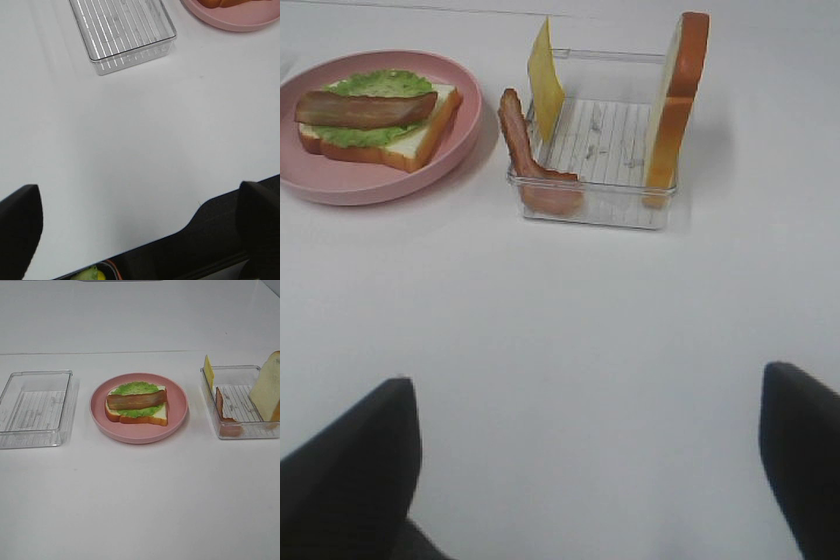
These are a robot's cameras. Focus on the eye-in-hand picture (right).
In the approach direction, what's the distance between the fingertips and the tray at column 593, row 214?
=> 37cm
